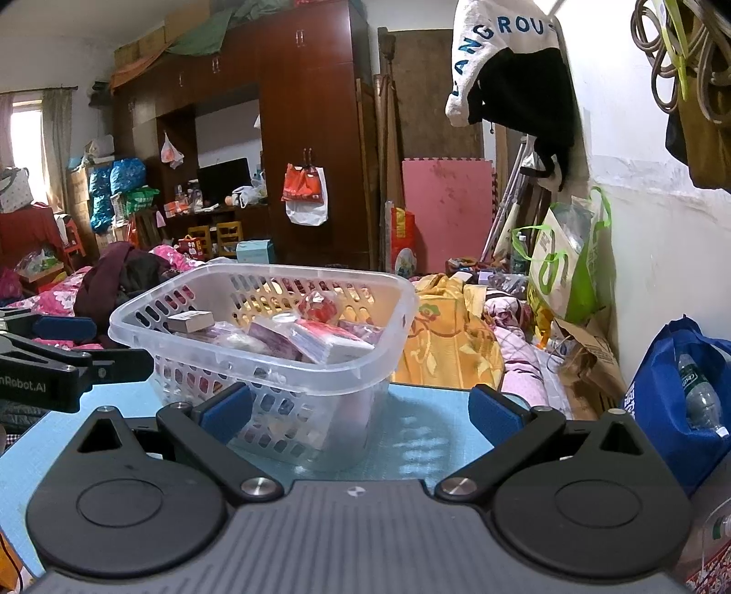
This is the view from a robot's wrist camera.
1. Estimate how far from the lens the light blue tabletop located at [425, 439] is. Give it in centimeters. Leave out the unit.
31
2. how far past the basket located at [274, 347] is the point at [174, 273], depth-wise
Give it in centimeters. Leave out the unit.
96
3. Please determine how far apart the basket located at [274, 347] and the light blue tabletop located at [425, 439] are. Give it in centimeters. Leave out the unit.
17
